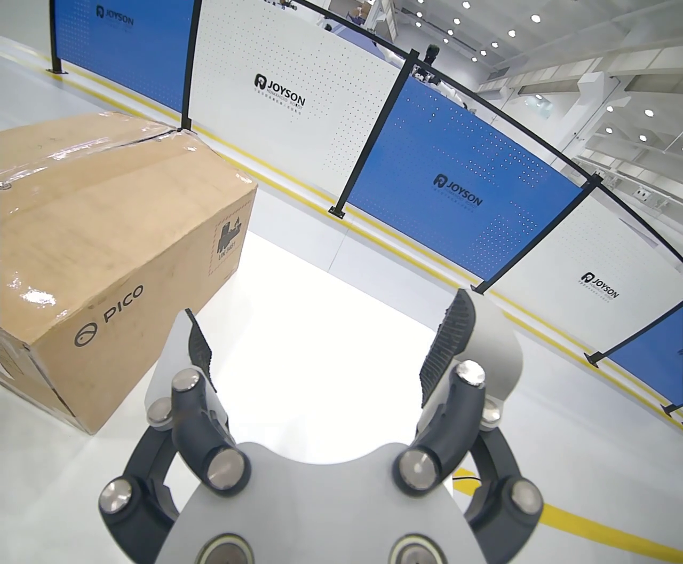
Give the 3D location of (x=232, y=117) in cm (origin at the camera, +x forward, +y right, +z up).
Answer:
(197.7, -79.4, 131.0)

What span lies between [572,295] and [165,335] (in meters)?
2.959

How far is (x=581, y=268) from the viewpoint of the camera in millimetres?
2034

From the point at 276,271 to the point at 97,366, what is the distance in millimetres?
312

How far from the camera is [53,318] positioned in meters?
0.147

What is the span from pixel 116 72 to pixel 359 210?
218.7cm

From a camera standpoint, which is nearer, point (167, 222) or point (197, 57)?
point (167, 222)

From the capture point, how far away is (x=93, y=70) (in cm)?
181.8

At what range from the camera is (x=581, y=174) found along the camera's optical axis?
1707 mm

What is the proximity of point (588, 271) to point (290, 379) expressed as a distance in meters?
2.754

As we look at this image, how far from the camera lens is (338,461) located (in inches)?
12.54

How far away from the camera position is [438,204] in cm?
204.6

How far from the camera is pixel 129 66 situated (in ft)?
5.850

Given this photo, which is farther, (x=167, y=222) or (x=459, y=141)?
(x=459, y=141)

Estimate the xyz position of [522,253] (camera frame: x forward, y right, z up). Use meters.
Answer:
(2.099, 1.577, 0.249)

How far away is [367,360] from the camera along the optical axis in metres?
0.442

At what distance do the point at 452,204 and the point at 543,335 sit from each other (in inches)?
57.10

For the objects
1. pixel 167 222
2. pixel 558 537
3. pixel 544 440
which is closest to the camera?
pixel 167 222

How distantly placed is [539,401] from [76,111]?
3.673 meters

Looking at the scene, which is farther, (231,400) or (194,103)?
(194,103)

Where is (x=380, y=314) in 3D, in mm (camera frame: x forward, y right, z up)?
(531, 94, -64)

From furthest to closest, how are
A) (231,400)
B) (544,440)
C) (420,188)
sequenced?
(420,188) > (544,440) > (231,400)

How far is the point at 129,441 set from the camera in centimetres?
25.2
